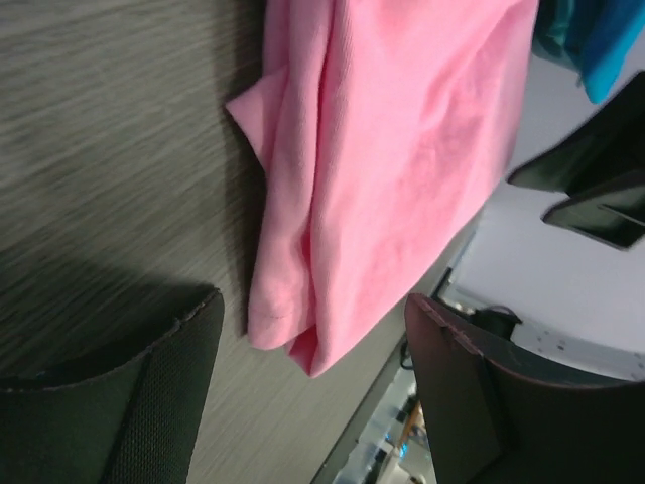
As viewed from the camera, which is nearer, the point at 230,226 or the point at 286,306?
the point at 230,226

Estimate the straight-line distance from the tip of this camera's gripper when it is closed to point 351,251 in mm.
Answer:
29

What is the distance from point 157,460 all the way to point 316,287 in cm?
8.8

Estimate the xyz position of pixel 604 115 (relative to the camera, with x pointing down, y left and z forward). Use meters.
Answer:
(-0.096, -0.209, 0.291)

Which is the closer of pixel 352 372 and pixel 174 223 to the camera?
pixel 174 223

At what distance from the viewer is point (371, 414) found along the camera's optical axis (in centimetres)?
62.5

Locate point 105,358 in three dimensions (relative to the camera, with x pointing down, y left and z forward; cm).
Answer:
(2.4, 4.6, 8.2)

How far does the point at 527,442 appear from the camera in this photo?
2.54 inches

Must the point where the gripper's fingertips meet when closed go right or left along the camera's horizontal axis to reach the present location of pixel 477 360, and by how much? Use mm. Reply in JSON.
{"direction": "right", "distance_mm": 35}

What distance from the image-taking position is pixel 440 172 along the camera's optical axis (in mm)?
224

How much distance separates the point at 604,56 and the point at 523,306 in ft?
2.202

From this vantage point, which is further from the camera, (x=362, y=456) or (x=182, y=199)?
(x=362, y=456)

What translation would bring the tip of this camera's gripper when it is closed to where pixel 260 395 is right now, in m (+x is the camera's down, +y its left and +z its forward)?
(0.069, 0.033, 0.077)

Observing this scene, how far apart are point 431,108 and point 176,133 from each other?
0.138 meters

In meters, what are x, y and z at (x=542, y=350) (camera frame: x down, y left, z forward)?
(0.158, -0.326, 0.583)

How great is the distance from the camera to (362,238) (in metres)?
0.178

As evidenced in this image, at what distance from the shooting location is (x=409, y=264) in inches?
8.88

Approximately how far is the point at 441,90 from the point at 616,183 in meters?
0.158

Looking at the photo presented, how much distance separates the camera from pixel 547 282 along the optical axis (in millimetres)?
869

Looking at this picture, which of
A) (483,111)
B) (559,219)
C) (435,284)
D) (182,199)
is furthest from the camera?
(435,284)

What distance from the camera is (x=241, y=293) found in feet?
0.543

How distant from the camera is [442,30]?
0.504 ft

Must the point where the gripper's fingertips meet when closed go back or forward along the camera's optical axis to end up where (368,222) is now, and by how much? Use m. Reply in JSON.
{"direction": "forward", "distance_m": 0.029}

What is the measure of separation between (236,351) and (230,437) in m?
0.065

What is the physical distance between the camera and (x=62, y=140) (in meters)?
0.082

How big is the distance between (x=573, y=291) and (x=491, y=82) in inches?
30.69

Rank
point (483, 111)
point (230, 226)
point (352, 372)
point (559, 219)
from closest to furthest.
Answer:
point (230, 226), point (483, 111), point (559, 219), point (352, 372)
